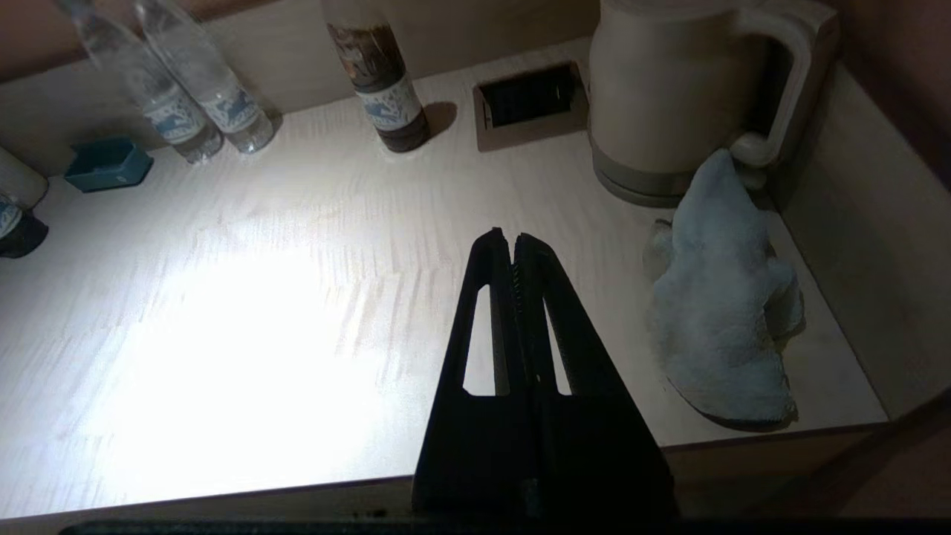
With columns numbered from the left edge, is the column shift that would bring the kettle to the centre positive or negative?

negative

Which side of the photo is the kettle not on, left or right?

left

